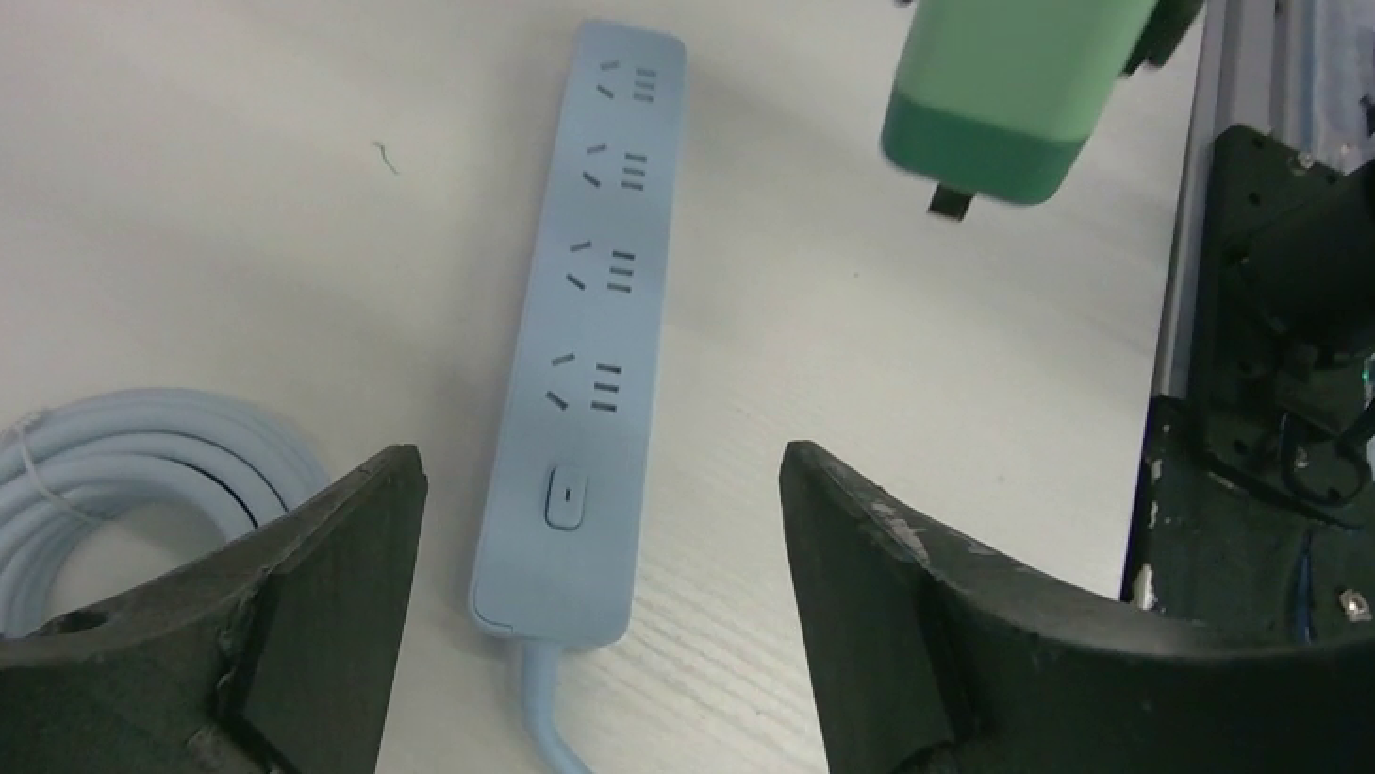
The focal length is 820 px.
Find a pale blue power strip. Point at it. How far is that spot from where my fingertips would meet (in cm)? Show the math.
Where the fingertips would meet: pixel (602, 460), depth ≈ 14.9 cm
Pale blue power strip: pixel (557, 542), depth ≈ 22.4 cm
Ahead = object depth - fingertip depth = 22.4 - 14.9 = 7.5 cm
Right of the fingertips ≈ -1.3 cm
Down from the fingertips ≈ 3.2 cm
Total distance = sqrt(ahead^2 + right^2 + down^2) = sqrt(7.5^2 + (-1.3)^2 + 3.2^2) = 8.3 cm
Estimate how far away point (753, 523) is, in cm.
26.8
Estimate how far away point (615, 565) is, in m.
0.225
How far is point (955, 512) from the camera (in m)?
0.285
